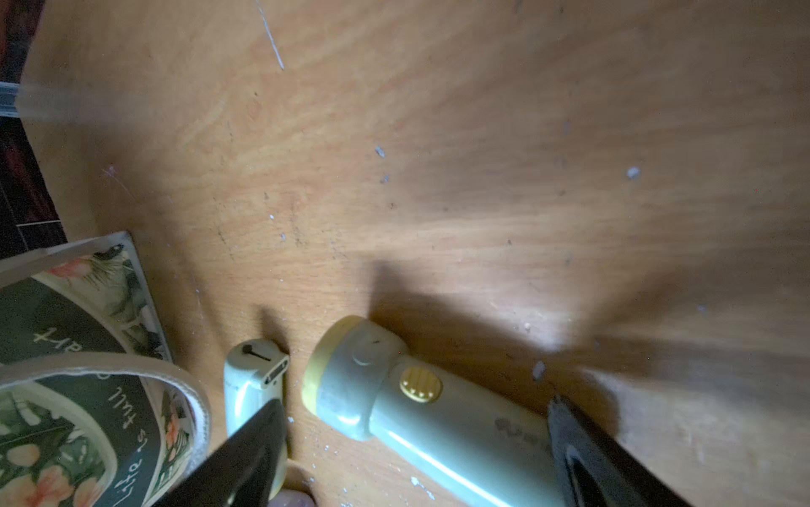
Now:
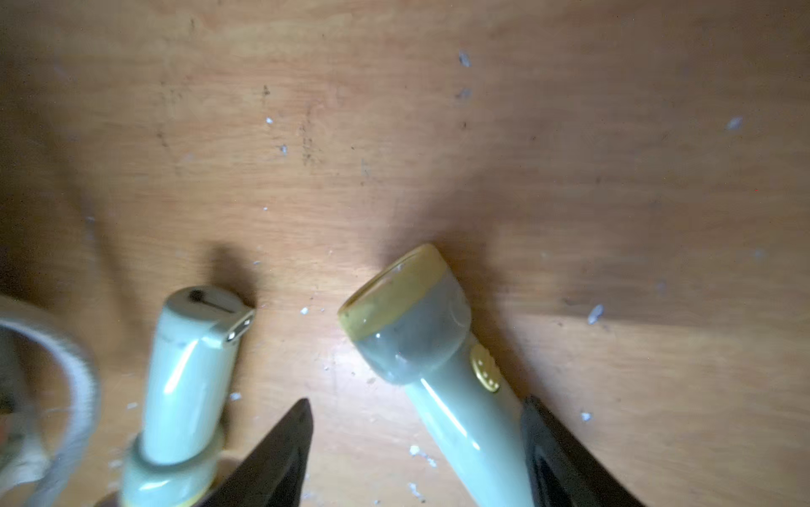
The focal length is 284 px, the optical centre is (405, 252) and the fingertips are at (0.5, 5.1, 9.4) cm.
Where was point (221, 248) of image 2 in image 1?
[263, 309]
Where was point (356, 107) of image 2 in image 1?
[318, 200]
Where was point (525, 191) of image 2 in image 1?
[449, 255]
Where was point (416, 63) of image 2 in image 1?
[349, 160]
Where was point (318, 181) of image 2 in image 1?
[307, 258]
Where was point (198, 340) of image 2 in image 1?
[246, 384]
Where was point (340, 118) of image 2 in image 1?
[310, 209]
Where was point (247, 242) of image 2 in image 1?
[276, 305]
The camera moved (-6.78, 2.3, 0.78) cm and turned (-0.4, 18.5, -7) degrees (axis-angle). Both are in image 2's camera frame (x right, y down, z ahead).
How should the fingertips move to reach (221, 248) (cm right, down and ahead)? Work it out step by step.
Same point in image 1: (263, 309)
Lens distortion: small
Without the rotation = (263, 309) rotated by (0.4, -18.5, 7) degrees = (113, 293)
Shift in x = 113 − 221 = -108 px
Pixels from centre = 113 − 405 = -292 px
Depth = (focal length × move right − pixels from centre × move ahead) / shift = (284 × (-6.78) − (-292) × 0.78) / (-108) = (-1925.52 − (-227.76)) / (-108) = -1697.76 / (-108) = 15.7 cm
Right of the camera = (x − centre x) × depth / focal length = (221 − 405) × 15.7 / 284 = -10.2 cm
Down from the camera = (y − centre y) × depth / focal length = (248 − 252) × 15.7 / 284 = -0.2 cm
Offset = (right, down, depth) − fingertips = (-10.2, -0.2, 15.7) − (0.5, 5.1, 9.4) = (-10.7, -5.3, 6.3) cm
Between the fingers? no
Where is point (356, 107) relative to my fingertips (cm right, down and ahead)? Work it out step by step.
Same point in image 1: (318, 200)
Lens distortion: small
Without the rotation = (318, 200) rotated by (0.4, -18.5, 7) degrees = (211, 171)
Shift in x = 211 − 356 = -145 px
Pixels from centre = 211 − 405 = -194 px
Depth = (focal length × move right − pixels from centre × move ahead) / shift = (284 × (-6.78) − (-194) × 0.78) / (-145) = (-1925.52 − (-151.32)) / (-145) = -1774.2 / (-145) = 12.2 cm
Right of the camera ≈ -2.1 cm
Down from the camera ≈ -5.8 cm
Offset = (right, down, depth) − fingertips = (-2.1, -5.8, 12.2) − (0.5, 5.1, 9.4) = (-2.6, -10.9, 2.8) cm
Between the fingers? no
